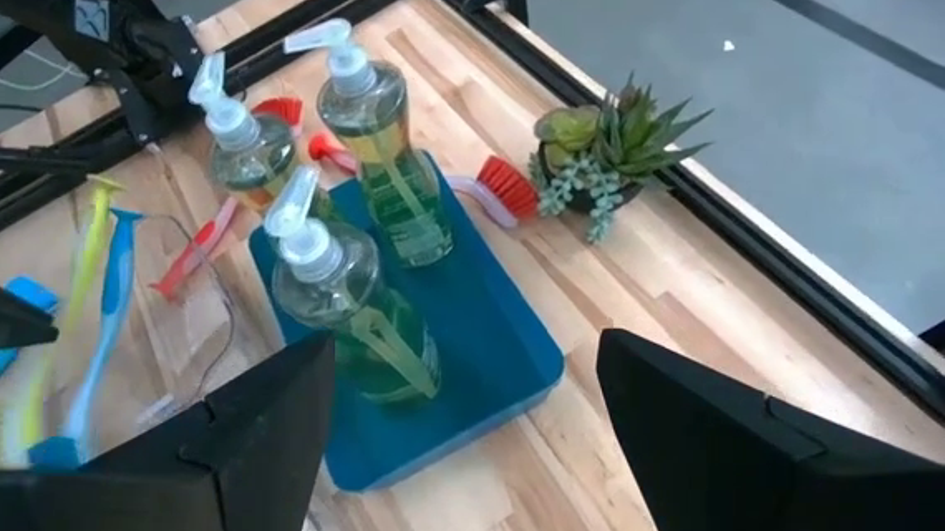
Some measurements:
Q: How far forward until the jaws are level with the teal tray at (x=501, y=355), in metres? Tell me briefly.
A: About 0.299 metres along the axis.
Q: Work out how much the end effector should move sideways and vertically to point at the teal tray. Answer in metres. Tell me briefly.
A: Correction is 0.053 metres to the right and 0.182 metres down.
